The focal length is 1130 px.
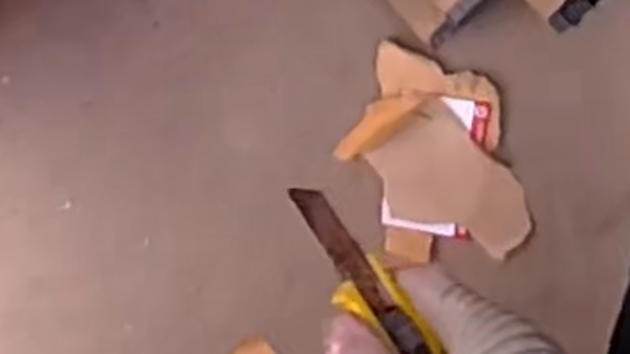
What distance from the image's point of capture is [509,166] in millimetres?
775

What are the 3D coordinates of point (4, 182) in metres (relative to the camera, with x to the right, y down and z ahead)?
(-0.223, 0.004, 0.802)

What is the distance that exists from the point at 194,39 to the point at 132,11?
49mm

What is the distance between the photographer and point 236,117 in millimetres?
793

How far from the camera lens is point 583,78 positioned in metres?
0.766

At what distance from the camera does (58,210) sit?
80.3 cm

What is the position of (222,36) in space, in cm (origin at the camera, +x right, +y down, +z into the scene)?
(-6.5, -9.9, 79.2)

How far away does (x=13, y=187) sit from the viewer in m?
0.803

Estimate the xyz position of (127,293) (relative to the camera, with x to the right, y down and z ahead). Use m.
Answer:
(-0.133, 0.082, 0.798)

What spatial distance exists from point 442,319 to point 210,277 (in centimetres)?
32.6

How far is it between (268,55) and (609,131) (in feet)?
0.781

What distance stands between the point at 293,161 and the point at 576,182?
193 millimetres

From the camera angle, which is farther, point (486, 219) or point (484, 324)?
point (486, 219)

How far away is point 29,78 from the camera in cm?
80.2

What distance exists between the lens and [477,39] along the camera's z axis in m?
0.766

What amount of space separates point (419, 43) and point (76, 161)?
10.14 inches

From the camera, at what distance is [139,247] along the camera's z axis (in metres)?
0.799

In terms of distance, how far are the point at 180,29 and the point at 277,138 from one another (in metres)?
0.104

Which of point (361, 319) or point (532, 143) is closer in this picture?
point (361, 319)

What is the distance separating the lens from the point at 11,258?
801 mm

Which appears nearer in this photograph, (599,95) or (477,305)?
(477,305)
